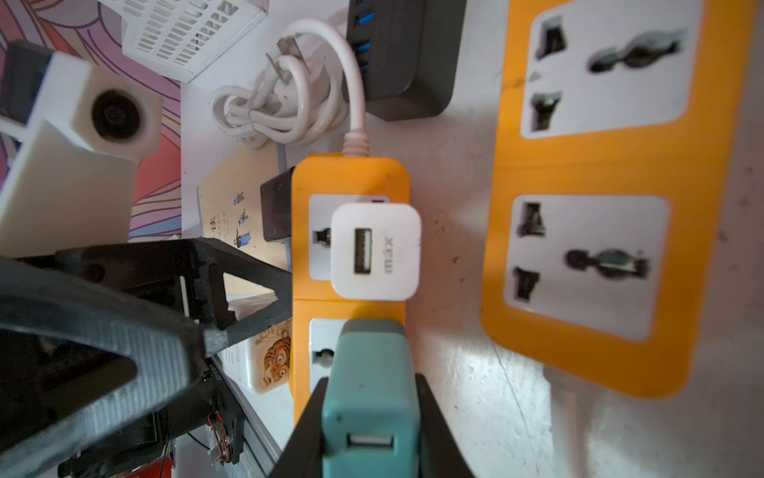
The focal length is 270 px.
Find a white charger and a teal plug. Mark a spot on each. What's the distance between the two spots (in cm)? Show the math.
White charger: pixel (377, 250), depth ≈ 9.5 cm
Teal plug: pixel (372, 363), depth ≈ 8.5 cm
Difference across the image ≈ 3.3 cm
Depth difference = 9.5 - 8.5 = 1.0 cm
Straight-line distance = sqrt(difference across the image^2 + depth difference^2) = sqrt(3.3^2 + 1.0^2) = 3.4 cm
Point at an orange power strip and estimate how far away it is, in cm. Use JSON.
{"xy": [349, 177], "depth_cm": 11.3}
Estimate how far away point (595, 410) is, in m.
0.10
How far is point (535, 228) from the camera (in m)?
0.08
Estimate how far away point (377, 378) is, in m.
0.08
